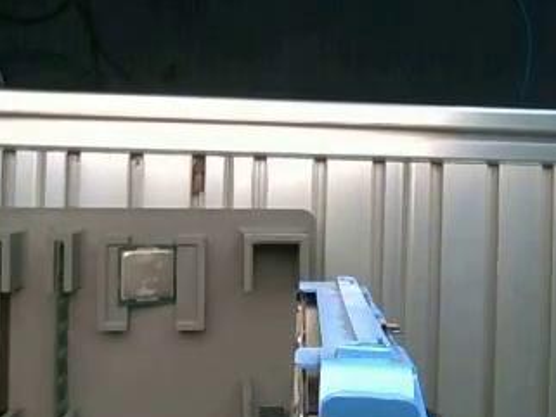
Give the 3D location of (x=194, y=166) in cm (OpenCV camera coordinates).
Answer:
(-5.4, -2.8, 45.4)

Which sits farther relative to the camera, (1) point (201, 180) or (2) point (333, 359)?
(1) point (201, 180)

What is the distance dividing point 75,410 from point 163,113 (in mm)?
196

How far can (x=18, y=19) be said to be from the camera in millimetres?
1256

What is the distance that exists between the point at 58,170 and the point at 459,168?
0.266 meters

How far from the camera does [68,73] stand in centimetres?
126.4

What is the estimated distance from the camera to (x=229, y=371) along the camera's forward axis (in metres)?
0.447

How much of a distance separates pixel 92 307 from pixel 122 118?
0.399 feet

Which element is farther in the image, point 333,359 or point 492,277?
point 492,277

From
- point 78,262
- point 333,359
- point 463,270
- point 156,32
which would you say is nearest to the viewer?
point 333,359

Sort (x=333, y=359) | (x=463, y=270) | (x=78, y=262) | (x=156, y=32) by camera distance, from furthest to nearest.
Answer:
(x=156, y=32) → (x=463, y=270) → (x=78, y=262) → (x=333, y=359)

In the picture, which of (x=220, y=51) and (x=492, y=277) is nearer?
(x=492, y=277)

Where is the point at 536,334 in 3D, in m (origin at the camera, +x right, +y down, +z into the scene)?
(0.179, 0.088, 0.469)

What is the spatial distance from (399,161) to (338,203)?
0.050 metres

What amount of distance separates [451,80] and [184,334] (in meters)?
1.006

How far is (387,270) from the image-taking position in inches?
18.16

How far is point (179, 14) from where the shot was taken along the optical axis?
1.269 meters

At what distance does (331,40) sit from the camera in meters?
1.290

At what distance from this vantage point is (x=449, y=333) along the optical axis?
0.465 meters

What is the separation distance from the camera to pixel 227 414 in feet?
1.467

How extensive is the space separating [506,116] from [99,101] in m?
0.272

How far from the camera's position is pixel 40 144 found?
44.6 centimetres

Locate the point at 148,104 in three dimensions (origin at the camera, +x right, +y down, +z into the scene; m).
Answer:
(-0.084, -0.068, 0.447)
